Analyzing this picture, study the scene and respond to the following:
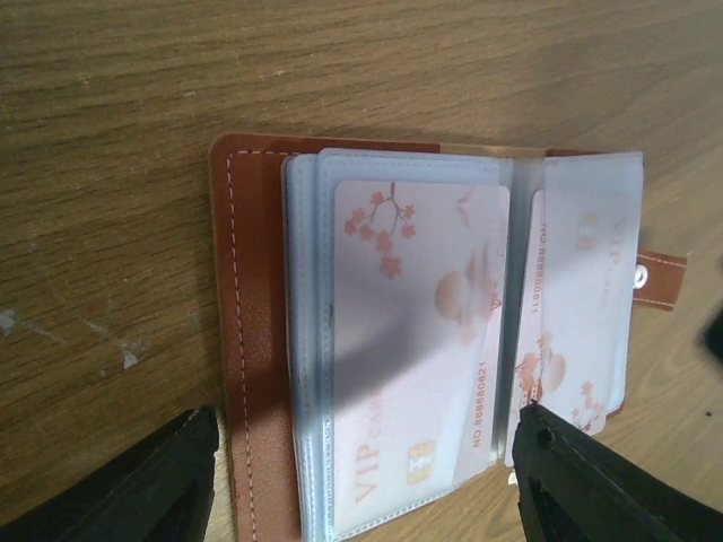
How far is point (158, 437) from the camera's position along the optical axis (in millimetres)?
78

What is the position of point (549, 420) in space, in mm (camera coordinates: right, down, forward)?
(35, 27, 82)

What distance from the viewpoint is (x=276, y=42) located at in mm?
93

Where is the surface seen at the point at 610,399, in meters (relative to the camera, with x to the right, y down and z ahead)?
(0.094, 0.046, 0.165)

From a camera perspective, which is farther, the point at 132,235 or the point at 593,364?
the point at 593,364

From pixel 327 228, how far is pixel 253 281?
19 millimetres

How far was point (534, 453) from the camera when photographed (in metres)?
0.085

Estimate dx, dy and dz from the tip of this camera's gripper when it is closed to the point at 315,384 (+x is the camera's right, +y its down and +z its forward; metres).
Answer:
(-0.010, -0.010, 0.003)

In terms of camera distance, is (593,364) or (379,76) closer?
(379,76)

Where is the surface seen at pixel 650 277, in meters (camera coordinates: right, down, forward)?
(0.111, 0.001, 0.168)

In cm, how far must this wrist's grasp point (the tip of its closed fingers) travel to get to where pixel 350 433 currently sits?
1.0

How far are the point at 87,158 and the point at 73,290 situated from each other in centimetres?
2.4

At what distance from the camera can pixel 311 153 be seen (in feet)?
0.315

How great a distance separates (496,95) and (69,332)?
0.398 feet

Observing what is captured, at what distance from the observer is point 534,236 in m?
0.126

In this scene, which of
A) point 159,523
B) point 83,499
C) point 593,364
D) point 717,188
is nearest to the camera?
point 83,499

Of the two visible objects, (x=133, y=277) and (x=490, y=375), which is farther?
(x=490, y=375)

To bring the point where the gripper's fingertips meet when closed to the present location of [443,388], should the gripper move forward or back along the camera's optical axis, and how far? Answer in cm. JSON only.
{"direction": "forward", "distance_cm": 2.3}

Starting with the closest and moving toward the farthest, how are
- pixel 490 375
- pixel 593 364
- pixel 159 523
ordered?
1. pixel 159 523
2. pixel 490 375
3. pixel 593 364

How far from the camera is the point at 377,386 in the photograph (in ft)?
0.350

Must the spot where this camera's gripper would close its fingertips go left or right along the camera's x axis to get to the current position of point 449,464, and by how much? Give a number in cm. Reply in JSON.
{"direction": "right", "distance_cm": 2.4}

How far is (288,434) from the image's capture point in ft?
0.338

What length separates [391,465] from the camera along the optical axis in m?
0.113

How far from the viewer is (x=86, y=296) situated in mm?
82

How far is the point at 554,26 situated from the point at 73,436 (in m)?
0.166

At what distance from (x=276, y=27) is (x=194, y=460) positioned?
3.56 inches

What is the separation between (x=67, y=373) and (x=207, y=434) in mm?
30
